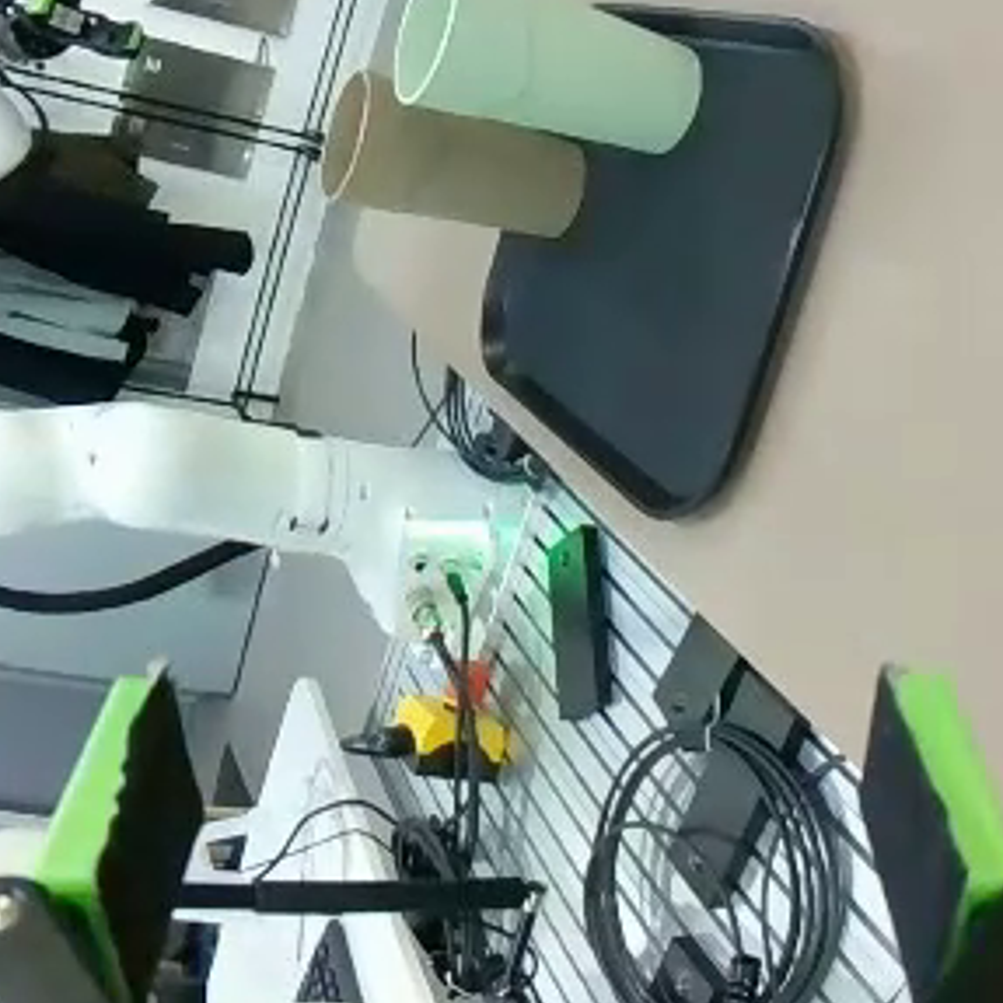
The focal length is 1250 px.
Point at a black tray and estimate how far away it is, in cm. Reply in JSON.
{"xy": [630, 330], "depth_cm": 71.9}
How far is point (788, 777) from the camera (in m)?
0.70
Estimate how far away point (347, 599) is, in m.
3.81
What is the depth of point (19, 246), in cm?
416.4
